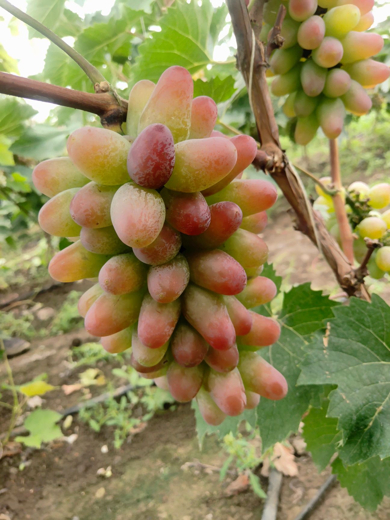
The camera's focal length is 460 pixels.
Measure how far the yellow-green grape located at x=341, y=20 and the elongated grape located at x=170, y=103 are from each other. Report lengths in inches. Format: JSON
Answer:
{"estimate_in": 6.7}
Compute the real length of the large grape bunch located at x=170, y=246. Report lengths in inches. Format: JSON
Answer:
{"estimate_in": 6.9}
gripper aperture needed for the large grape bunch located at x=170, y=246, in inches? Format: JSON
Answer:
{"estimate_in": 4.6}
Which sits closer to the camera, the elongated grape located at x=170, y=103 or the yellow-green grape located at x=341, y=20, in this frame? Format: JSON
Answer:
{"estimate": "elongated grape"}
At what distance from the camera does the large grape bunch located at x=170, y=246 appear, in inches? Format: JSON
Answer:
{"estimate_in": 8.7}
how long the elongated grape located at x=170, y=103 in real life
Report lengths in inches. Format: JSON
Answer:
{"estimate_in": 1.4}
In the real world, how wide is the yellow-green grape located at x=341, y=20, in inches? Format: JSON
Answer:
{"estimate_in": 0.8}
